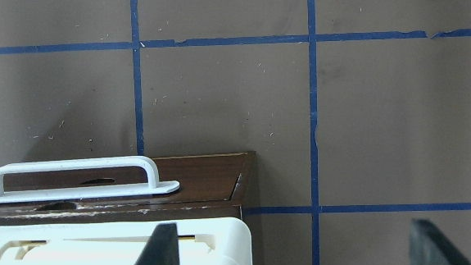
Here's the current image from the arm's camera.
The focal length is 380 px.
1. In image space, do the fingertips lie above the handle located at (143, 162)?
No.
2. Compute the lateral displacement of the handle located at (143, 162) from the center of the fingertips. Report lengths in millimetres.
From here, 134mm left.
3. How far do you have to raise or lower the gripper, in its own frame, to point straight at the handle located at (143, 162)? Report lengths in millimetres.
The gripper should go 34mm down.
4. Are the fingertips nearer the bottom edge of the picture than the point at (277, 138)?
Yes.
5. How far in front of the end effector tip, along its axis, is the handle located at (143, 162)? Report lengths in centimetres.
21.8cm from the fingertips.
